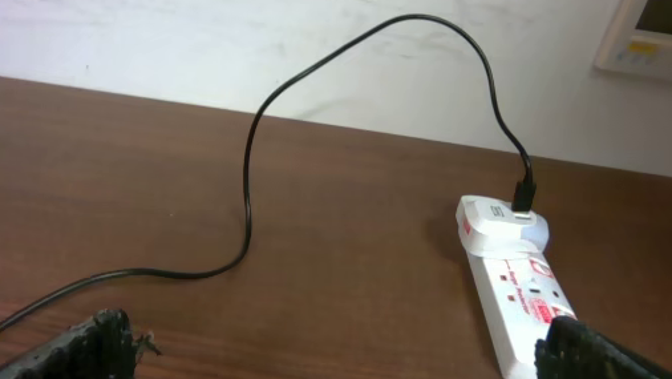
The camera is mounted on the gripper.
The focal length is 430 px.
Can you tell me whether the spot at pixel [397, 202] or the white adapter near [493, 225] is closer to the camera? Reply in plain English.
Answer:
Of the white adapter near [493, 225] and the spot at pixel [397, 202], the one nearer the lens is the white adapter near [493, 225].
